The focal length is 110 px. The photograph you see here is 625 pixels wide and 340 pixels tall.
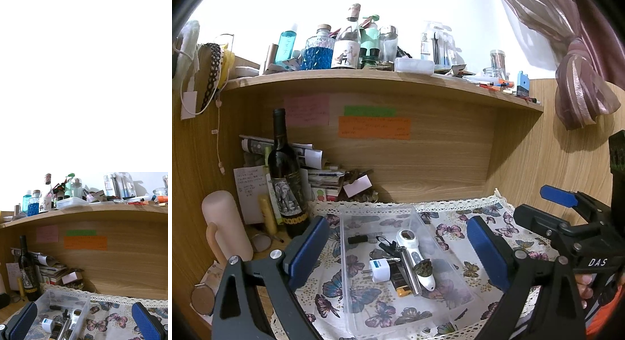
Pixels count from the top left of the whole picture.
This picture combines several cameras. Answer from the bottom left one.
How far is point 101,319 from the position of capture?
1.089 ft

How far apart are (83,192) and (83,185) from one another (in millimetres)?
128

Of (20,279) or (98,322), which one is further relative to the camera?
(20,279)

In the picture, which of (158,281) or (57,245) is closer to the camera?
(158,281)

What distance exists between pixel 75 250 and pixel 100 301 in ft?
0.861

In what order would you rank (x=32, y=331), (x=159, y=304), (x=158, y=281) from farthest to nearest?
(x=158, y=281) → (x=159, y=304) → (x=32, y=331)

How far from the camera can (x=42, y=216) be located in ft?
1.027

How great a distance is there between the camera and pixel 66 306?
39.9 centimetres

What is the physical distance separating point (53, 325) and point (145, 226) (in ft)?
1.619

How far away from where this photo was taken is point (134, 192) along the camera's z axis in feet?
1.211

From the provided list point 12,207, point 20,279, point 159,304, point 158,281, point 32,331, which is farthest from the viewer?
point 12,207

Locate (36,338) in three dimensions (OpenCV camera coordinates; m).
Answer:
(-0.141, 0.235, 0.243)

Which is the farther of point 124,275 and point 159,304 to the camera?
point 124,275

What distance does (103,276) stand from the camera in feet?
1.698

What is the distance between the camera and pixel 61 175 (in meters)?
0.497

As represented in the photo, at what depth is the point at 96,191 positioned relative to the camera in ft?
1.497

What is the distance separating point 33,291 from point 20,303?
96 mm

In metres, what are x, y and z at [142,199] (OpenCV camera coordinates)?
(0.140, -0.143, 0.224)

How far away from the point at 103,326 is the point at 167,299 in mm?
348

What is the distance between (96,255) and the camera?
0.510 m

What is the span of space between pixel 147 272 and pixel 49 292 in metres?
0.419

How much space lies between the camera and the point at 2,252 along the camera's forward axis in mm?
455

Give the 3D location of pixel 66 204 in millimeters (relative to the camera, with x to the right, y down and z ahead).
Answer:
(-42, -129, 261)
